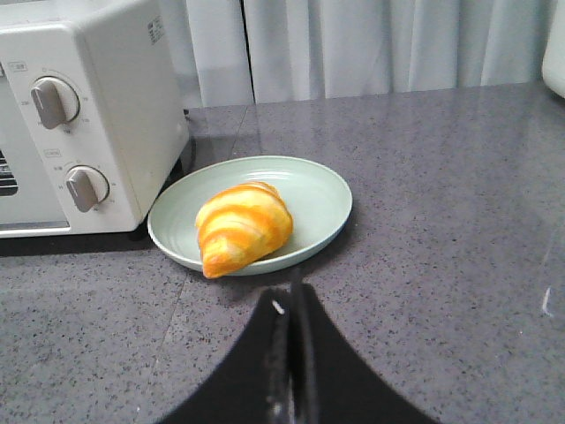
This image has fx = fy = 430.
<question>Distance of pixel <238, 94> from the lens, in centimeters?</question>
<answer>74.4 cm</answer>
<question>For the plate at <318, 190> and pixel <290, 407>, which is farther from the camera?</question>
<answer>The plate at <318, 190></answer>
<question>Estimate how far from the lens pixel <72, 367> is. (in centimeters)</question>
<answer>30.4 cm</answer>
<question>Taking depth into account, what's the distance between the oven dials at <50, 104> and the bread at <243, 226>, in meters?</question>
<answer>0.167 m</answer>
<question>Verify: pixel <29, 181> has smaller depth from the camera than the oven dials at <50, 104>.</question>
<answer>No</answer>
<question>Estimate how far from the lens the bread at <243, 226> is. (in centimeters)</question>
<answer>33.2 cm</answer>
